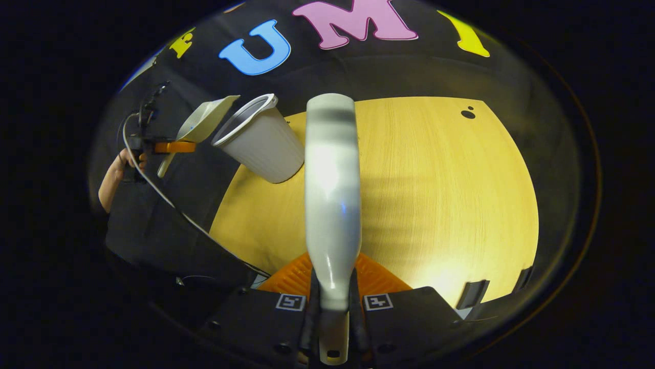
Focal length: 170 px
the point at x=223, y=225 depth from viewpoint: 49.6 cm
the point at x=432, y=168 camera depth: 31.2 cm
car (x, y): not visible
